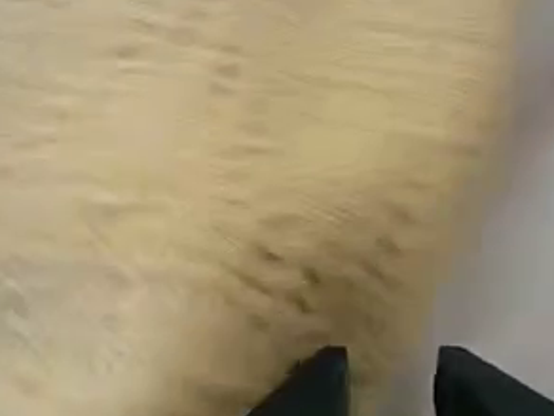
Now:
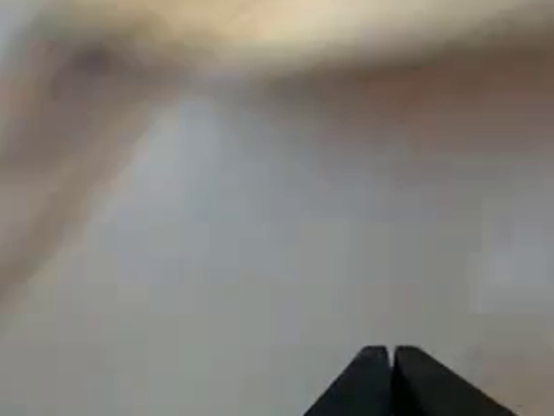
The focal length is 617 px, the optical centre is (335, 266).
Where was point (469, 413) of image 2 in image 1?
on the gripper
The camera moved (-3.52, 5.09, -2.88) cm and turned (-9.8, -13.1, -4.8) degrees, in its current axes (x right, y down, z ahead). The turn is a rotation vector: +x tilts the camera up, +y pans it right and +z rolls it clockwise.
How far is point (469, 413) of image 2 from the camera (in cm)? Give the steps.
In image 1: it moves with the camera, so can't triangulate
Depth by eye ≈ 7.8 cm
